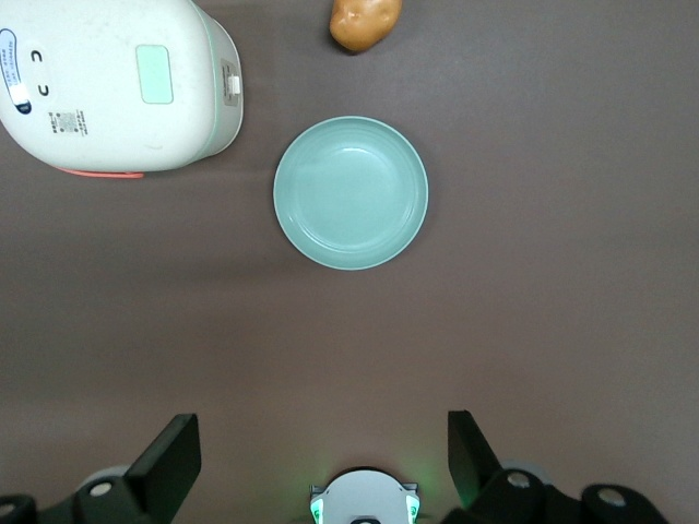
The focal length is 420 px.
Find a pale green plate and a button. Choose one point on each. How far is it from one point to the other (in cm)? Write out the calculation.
Pale green plate: at (350, 193), depth ≈ 55.5 cm
Button: at (156, 74), depth ≈ 34.4 cm
Offset in the image plane ≈ 17.0 cm
Depth offset = 55.5 - 34.4 = 21.1 cm
Straight-line distance = sqrt(offset in the image plane^2 + depth offset^2) = sqrt(17.0^2 + 21.1^2) = 27.1 cm
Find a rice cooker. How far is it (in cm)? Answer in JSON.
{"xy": [110, 88], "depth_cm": 34.6}
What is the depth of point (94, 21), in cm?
33.0
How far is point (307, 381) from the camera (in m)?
0.648
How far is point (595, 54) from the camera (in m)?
0.508
